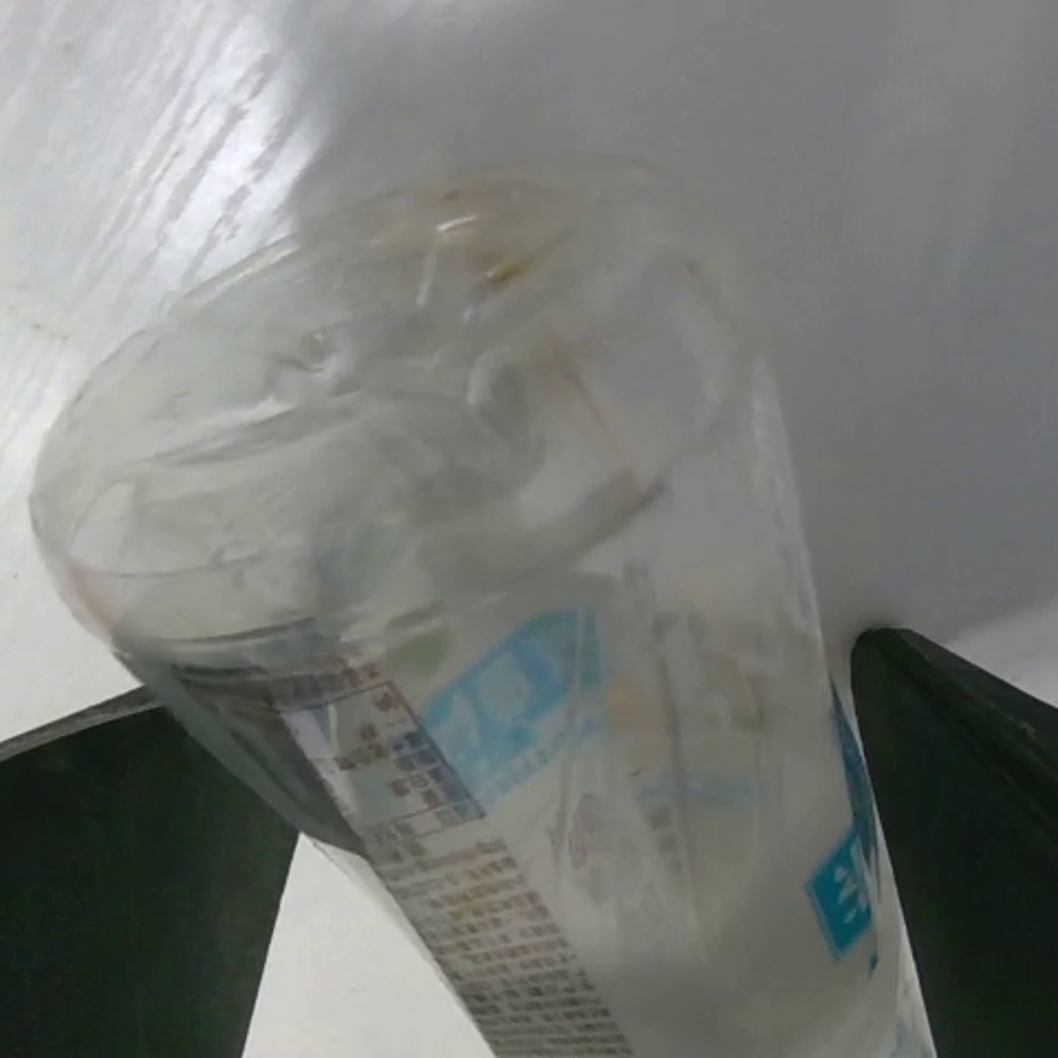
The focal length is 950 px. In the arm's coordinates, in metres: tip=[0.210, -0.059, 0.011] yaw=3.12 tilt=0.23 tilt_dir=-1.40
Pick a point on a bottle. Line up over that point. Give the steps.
Bottle: pixel (415, 505)
Where the gripper would land: (589, 641)
Error right in the image ≈ -0.019 m
Error up in the image ≈ 0.040 m
Image right, in the arm's axes = (cos(yaw), sin(yaw)) = (cos(3.12), sin(3.12)) = (-1.000, 0.022)
Image up, in the arm's axes = (-sin(yaw), cos(yaw)) = (-0.022, -1.000)
Move = error right × image right + error up × image up = -0.019 × (-1.000, 0.022) + 0.040 × (-0.022, -1.000) = (0.018, -0.040) m
Target = tip + move = (0.210, -0.059) + (0.018, -0.040) = (0.228, -0.099) m
Distance to move = √(0.018² + (-0.040)²) = 0.044 m
Lined up before the move (within 0.02 m)? 0.044 ≥ 0.02, so no
